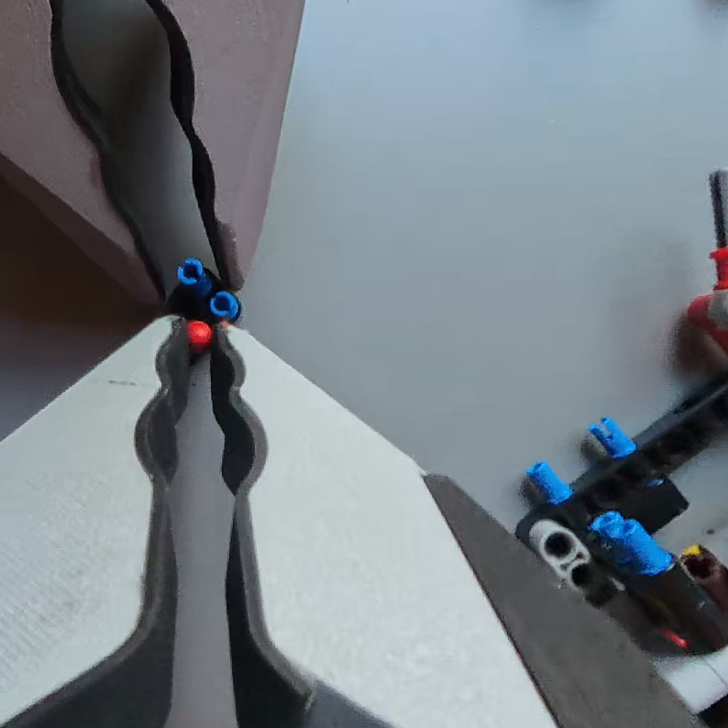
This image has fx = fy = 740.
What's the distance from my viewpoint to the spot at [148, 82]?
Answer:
0.170 m
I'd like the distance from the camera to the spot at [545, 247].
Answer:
0.178 m
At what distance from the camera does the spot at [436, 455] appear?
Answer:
0.173 m
